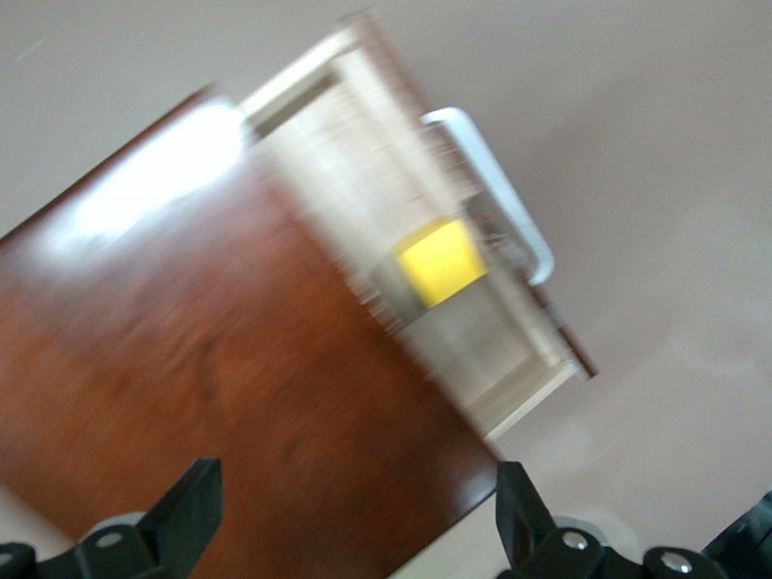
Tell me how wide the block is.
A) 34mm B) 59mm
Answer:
B
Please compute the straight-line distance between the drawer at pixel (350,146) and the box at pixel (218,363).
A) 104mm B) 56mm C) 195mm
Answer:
C
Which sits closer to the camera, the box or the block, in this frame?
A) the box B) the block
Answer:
A
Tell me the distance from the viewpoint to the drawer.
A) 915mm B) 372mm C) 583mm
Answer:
B
